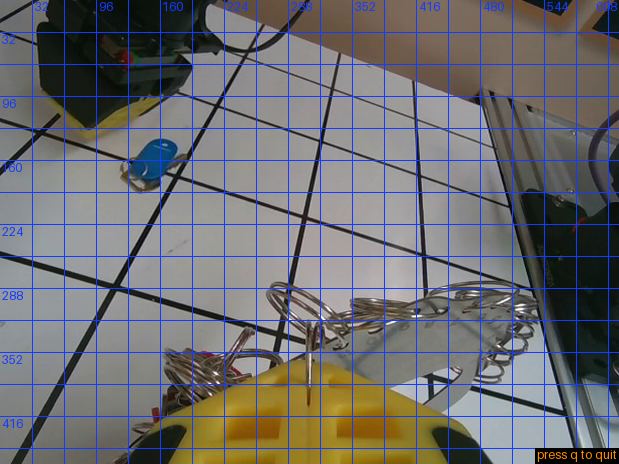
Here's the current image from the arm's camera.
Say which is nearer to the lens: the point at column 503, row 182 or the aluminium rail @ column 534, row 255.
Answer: the aluminium rail @ column 534, row 255
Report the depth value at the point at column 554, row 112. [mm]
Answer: 581 mm
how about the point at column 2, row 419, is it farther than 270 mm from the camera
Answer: nope
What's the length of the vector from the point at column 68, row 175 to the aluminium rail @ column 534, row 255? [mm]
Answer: 384 mm
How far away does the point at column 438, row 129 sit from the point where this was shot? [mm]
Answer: 456 mm
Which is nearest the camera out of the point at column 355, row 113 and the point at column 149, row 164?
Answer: the point at column 149, row 164
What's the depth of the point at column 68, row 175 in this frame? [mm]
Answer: 267 mm
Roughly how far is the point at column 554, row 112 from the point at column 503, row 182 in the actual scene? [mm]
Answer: 242 mm
